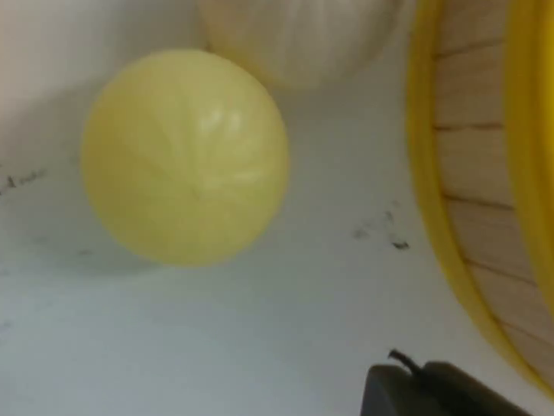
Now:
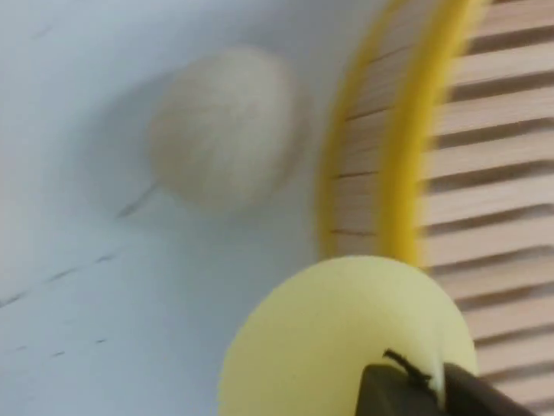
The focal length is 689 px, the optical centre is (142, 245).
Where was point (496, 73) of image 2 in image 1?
out of view
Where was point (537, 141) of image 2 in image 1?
out of view
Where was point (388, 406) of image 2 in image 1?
on the gripper
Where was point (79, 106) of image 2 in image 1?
out of view
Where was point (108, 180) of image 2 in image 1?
[162, 33]
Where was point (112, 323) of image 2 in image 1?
hidden
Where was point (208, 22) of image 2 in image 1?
out of view
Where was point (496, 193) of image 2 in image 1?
out of view
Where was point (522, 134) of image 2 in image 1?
out of view
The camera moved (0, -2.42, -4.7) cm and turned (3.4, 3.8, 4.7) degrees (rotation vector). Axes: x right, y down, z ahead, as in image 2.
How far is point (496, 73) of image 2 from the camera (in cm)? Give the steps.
Match in image 1: out of view, so can't triangulate
Depth by eye: about 22.0 cm
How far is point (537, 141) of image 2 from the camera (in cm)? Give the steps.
Match in image 1: out of view, so can't triangulate
Depth by eye: about 22.4 cm
